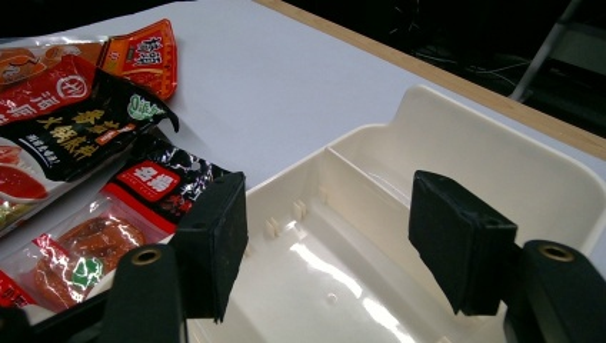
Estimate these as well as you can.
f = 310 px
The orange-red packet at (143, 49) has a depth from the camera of 40.3 centimeters.
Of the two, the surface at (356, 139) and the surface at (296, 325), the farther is the surface at (356, 139).
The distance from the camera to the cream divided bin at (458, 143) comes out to 20.4 centimeters.
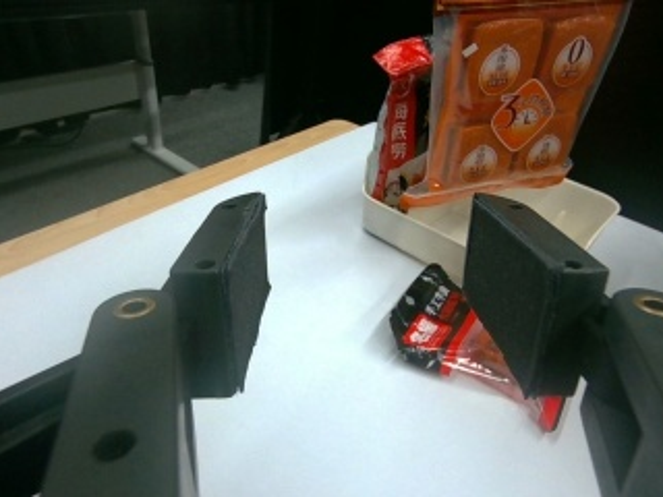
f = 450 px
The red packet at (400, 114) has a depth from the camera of 44.2 centimeters.
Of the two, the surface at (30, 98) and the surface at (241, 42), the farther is the surface at (241, 42).
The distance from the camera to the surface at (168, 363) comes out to 6.2 centimeters.
